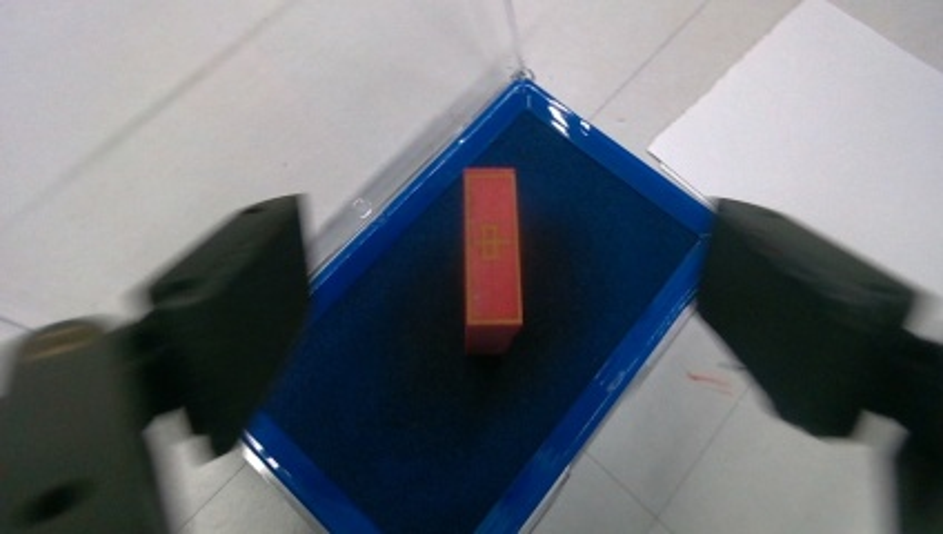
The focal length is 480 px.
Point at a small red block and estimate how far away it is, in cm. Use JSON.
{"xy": [494, 256], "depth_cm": 9.6}
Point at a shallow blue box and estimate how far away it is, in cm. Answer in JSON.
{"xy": [621, 210], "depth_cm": 14.2}
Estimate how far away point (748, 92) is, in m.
0.173
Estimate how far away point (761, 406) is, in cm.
13.9
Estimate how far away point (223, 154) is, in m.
0.161
